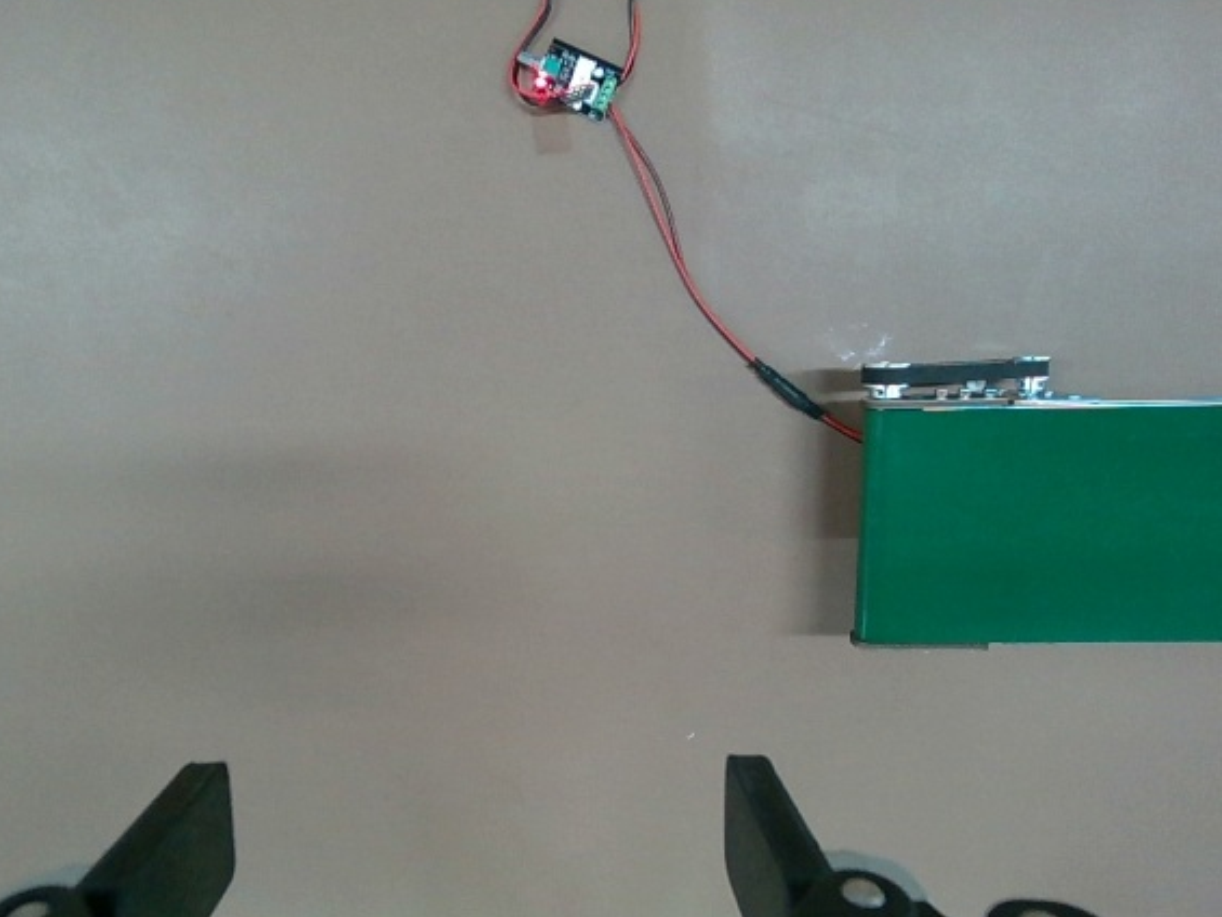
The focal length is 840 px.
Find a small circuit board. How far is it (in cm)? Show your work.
Position in the image: (576, 78)
Edges: (524, 58), (614, 97)
Apparent size = sqrt((614 - 524)**2 + (97 - 58)**2) = 98 px
Physical size ~ 6.2 cm
Distance = focal length * physical size / apparent size = 840 * 6.2 / 98 = 53.1 cm
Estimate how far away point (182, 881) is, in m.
0.129
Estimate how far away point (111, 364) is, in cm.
58.9
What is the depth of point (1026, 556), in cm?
50.8
